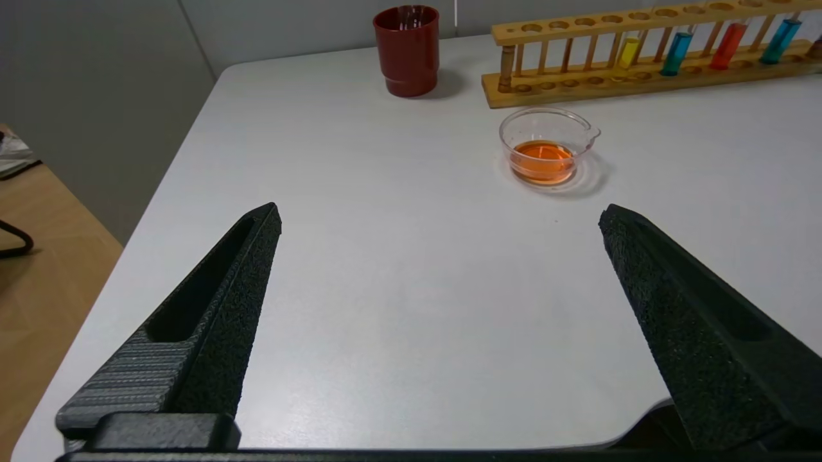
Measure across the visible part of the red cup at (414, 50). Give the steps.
Actual span: about 7.4 cm
Edges: (378, 51), (438, 50)
Span in the image = sqrt((438 - 378)^2 + (51 - 50)^2) = 60 px
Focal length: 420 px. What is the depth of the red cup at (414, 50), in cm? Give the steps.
Distance = focal length * actual span / span in the image = 420 * 7.4 / 60 = 51.8 cm
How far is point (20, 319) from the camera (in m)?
1.40
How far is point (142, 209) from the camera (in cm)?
91.4
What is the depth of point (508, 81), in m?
0.50
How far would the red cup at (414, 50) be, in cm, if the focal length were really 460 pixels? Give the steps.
Distance = focal length * actual span / span in the image = 460 * 7.4 / 60 = 56.7 cm
